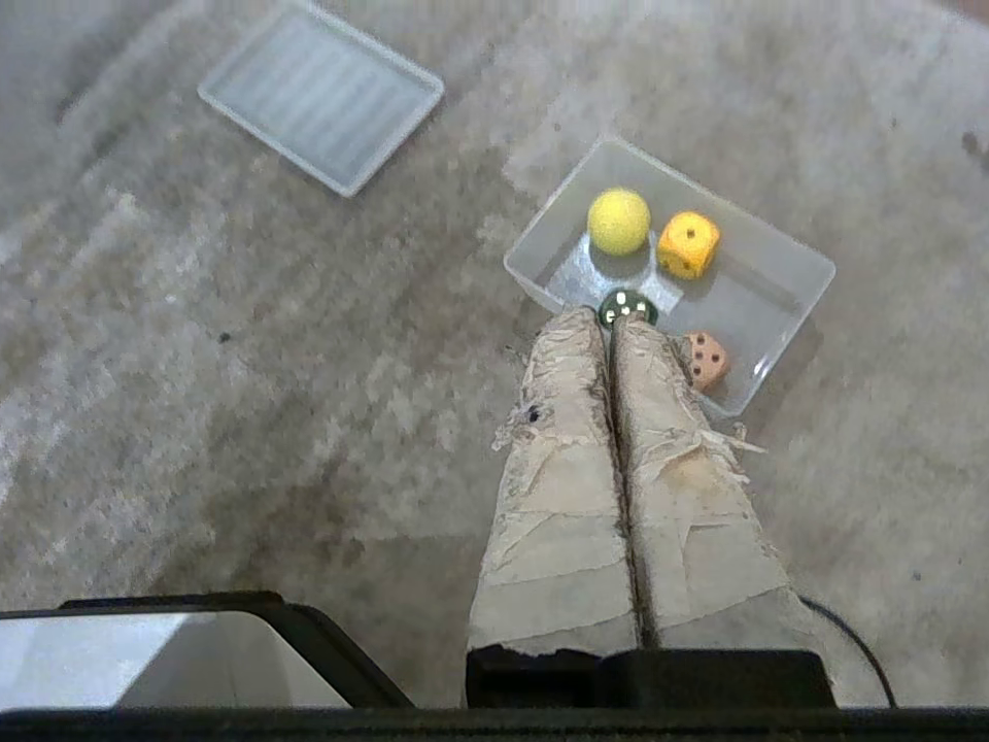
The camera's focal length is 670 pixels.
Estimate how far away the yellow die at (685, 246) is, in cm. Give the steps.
True span ≈ 6.4 cm
Edge pixels: (672, 274), (702, 215)
Apparent span = √((702 − 672)² + (274 − 215)²) = 66 px
Depth = focal length × true span / apparent span = 670 × 6.4 / 66 = 65.0 cm
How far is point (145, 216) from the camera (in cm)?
78.2
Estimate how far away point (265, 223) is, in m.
0.76
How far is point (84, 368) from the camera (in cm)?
73.4
